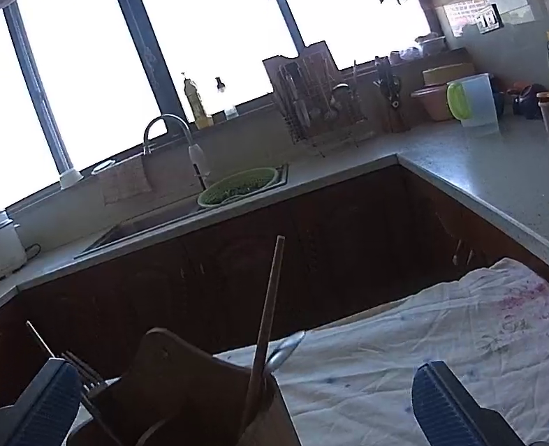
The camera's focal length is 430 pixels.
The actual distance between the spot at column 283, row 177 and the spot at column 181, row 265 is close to 0.45m.
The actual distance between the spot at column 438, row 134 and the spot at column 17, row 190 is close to 2.11m.
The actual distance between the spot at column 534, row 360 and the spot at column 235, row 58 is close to 1.83m.
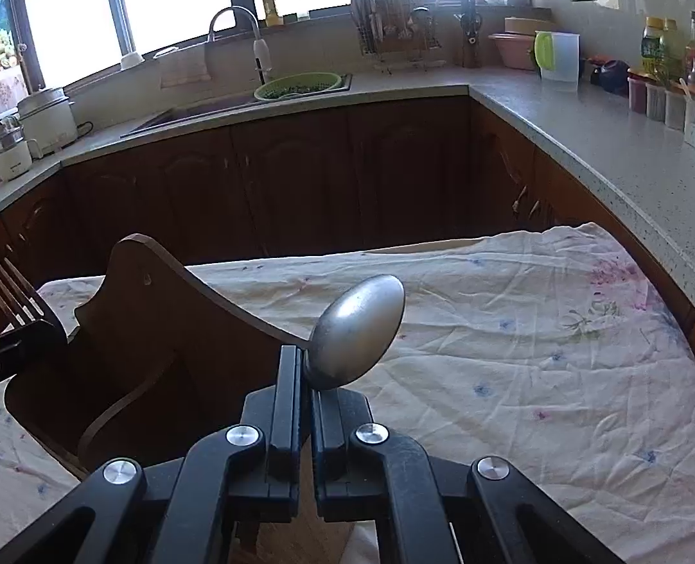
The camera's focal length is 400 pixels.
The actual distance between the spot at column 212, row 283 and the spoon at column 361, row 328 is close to 0.35m.
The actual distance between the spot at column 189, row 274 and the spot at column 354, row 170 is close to 1.08m.
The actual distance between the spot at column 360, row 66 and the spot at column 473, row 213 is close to 0.77m.
